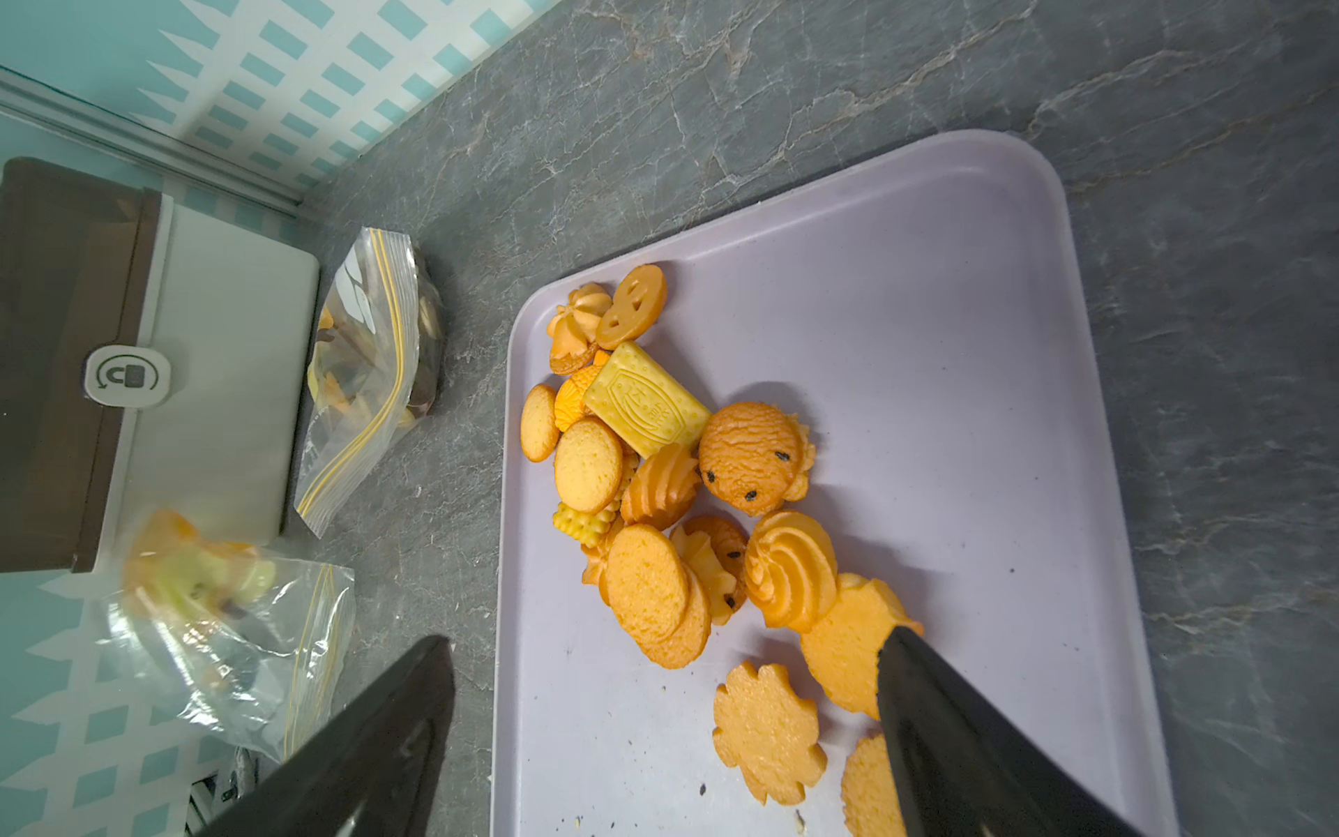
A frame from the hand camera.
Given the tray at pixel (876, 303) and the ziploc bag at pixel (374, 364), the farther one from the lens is the ziploc bag.
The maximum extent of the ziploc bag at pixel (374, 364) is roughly 13.7 cm.
